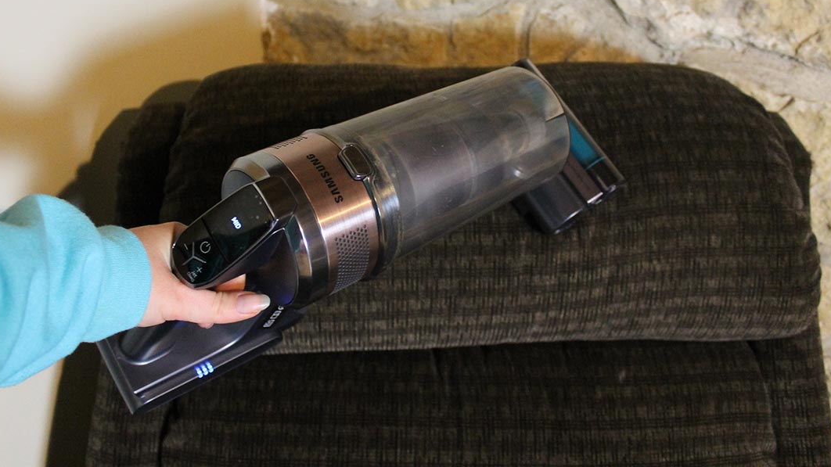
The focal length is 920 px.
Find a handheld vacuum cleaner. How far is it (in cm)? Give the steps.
Position in the image: (361, 211)
Endpoints: (102, 350), (564, 105)
Apparent span = sqrt((564 - 102)^2 + (350 - 105)^2) = 523 px
Real span: about 36.7 cm
Distance = focal length * real span / apparent span = 920 * 36.7 / 523 = 64.6 cm
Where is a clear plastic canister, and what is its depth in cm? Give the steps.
Position in the image: (458, 152)
Endpoints: (372, 190), (561, 105)
Apparent span = sqrt((561 - 372)^2 + (190 - 105)^2) = 207 px
Real span: about 15.2 cm
Distance = focal length * real span / apparent span = 920 * 15.2 / 207 = 67.6 cm
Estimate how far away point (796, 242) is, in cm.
75.7
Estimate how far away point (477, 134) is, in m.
0.675
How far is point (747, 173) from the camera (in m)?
0.766
